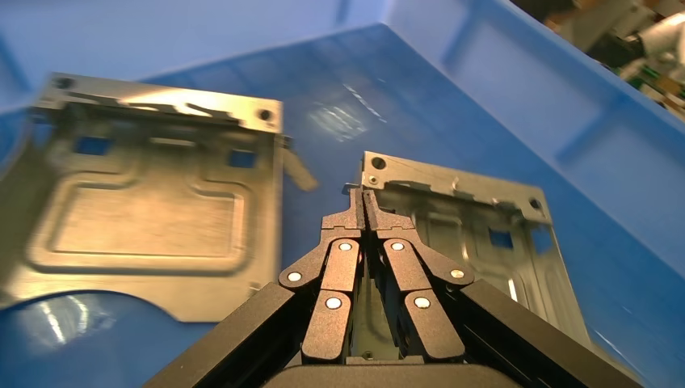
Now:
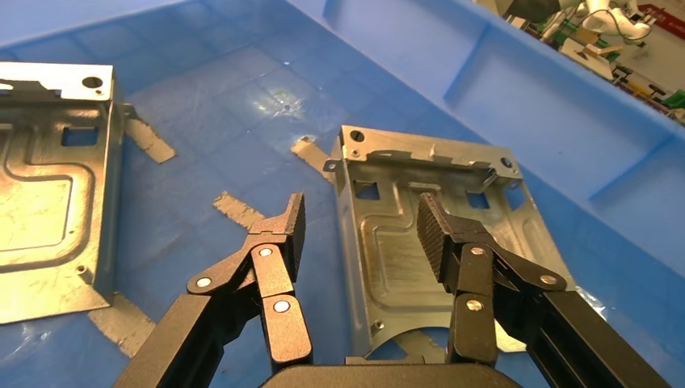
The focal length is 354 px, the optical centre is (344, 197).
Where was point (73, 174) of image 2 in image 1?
[238, 193]
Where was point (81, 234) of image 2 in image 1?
[247, 250]
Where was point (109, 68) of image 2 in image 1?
[279, 103]
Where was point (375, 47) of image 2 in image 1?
[490, 99]
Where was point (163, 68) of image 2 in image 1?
[302, 100]
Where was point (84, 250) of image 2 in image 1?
[250, 266]
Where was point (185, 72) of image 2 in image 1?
[320, 106]
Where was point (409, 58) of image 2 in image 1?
[525, 115]
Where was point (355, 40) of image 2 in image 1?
[471, 89]
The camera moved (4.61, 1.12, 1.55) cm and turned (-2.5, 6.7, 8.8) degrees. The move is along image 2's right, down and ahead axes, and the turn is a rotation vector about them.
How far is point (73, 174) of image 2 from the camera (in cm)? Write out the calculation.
Match in image 1: (238, 193)
Lens distortion: small
Corrected for the turn = (238, 193) rotated by (2.5, -6.7, -8.8) degrees = (191, 197)
Parallax in x = 191 − 73 = 118 px
Pixels from centre = 191 − 344 = -153 px
Depth = (focal length × move right − pixels from centre × move ahead) ÷ parallax = (354 × 4.61 − (-153) × 1.55) ÷ 118 = (1631.94 − (-237.15)) ÷ 118 = 1869.09 ÷ 118 = 15.8 cm
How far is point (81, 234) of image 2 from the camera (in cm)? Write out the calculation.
Match in image 1: (247, 250)
Lens distortion: small
Corrected for the turn = (247, 250) rotated by (2.5, -6.7, -8.8) degrees = (210, 254)
Parallax in x = 210 − 81 = 129 px
Pixels from centre = 210 − 344 = -134 px
Depth = (focal length × move right − pixels from centre × move ahead) ÷ parallax = (354 × 4.61 − (-134) × 1.55) ÷ 129 = (1631.94 − (-207.7)) ÷ 129 = 1839.64 ÷ 129 = 14.3 cm
